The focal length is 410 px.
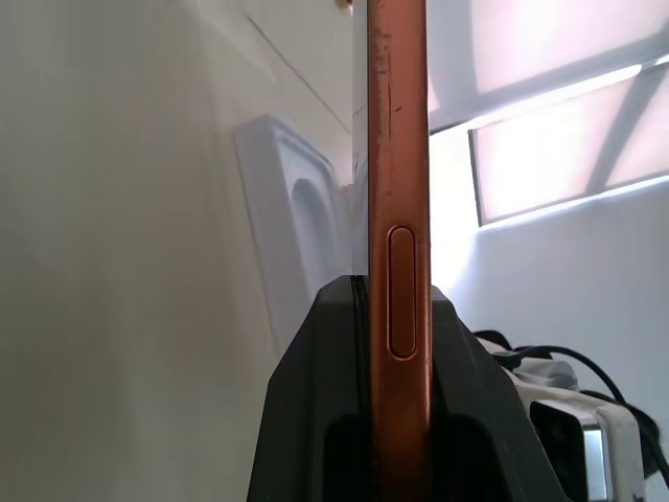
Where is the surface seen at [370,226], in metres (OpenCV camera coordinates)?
(0.005, -0.004, 0.063)

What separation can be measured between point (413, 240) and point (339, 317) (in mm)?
21

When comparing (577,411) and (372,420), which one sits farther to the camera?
(577,411)

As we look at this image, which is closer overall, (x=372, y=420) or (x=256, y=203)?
(x=372, y=420)

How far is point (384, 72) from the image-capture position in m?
0.065

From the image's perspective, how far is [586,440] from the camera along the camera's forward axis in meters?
0.180

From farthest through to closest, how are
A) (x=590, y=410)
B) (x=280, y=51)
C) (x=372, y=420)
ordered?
(x=280, y=51)
(x=590, y=410)
(x=372, y=420)

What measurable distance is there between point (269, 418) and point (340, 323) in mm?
20

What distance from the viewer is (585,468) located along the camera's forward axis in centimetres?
17.8

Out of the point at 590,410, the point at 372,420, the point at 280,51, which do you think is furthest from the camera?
the point at 280,51

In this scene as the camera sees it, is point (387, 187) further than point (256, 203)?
No

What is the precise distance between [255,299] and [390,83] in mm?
178

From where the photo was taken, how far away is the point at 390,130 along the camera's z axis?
0.064 m

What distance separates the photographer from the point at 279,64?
357mm

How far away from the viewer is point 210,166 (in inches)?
8.72

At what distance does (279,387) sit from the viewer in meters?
0.063

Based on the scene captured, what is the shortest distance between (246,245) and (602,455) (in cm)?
19.9

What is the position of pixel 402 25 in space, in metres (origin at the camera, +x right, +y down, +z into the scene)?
(0.011, -0.037, 0.065)

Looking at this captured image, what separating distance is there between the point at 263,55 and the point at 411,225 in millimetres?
317

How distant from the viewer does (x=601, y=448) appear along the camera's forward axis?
0.179m

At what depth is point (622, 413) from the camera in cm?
18.2

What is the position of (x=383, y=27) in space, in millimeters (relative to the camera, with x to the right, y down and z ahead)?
(8, -36, 66)

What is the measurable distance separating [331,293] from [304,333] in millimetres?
11
